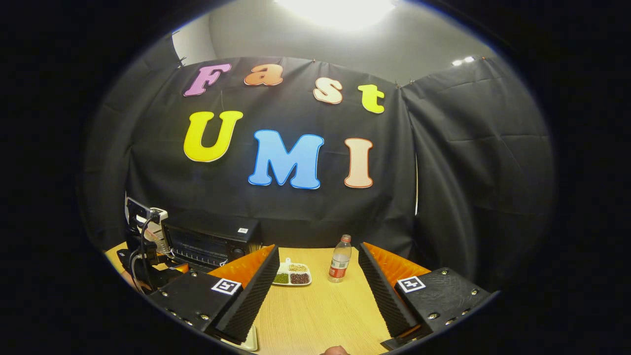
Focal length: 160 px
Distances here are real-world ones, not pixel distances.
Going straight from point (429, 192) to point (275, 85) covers 124.5 cm.
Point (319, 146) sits 86.2 cm from the camera.
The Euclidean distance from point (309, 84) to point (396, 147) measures 77.2 cm.
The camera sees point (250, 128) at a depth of 78.2 cm.
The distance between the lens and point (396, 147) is 94.9 cm.
